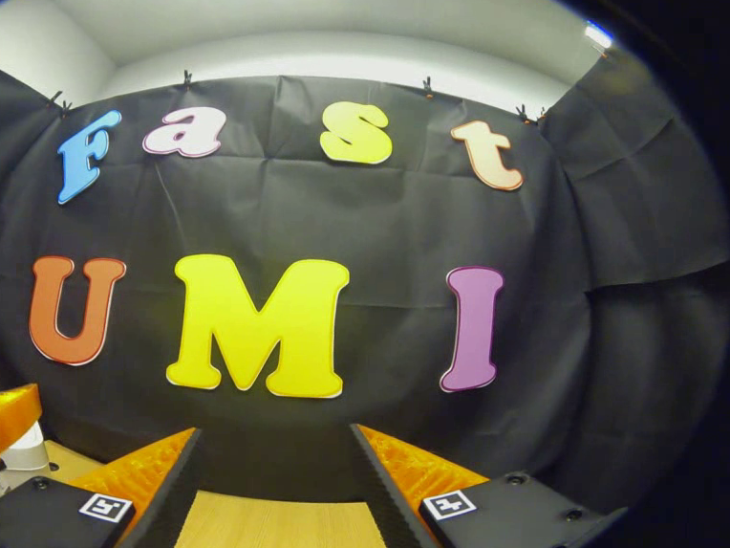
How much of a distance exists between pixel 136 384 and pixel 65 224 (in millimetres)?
511

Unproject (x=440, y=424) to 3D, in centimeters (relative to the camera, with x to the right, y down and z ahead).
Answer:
(18.6, 35.1, 57.0)

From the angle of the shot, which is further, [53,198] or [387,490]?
[53,198]

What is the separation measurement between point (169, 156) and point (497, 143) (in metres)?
0.938

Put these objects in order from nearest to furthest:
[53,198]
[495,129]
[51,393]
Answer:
[51,393] < [53,198] < [495,129]

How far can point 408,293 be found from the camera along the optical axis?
0.607 m

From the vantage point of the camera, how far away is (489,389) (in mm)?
604

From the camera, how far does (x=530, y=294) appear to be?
26.81 inches

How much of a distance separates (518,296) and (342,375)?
1.511ft

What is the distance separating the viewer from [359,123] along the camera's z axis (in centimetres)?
73.9

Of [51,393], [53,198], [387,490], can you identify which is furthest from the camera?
[53,198]

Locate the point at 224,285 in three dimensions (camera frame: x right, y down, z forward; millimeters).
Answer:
(-265, 23, 531)

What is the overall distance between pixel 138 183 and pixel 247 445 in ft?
2.372

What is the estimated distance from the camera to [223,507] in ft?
1.385

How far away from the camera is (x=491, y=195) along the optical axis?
74.2cm

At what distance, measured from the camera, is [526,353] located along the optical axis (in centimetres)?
64.4

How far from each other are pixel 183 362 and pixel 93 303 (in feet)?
0.875

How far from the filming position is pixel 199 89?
0.671 meters

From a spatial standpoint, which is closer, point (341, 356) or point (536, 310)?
point (341, 356)

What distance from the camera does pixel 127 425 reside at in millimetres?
411

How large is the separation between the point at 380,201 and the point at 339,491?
0.736m

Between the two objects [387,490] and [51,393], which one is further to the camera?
[51,393]

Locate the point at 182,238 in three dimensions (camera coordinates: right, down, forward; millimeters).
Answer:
(-371, -91, 541)
